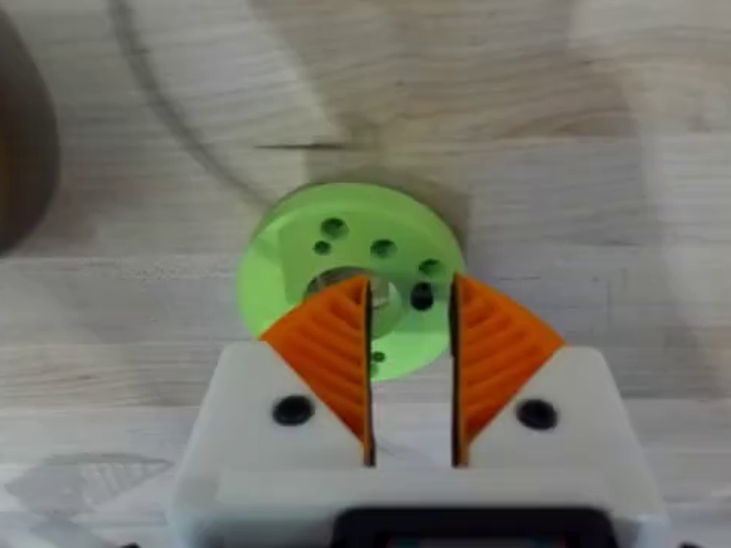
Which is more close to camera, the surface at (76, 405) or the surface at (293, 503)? The surface at (293, 503).
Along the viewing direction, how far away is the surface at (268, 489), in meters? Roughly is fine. About 0.10 m.
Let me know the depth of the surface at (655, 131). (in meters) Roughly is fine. About 0.19 m.
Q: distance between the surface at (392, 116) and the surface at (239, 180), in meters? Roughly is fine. About 0.06 m.
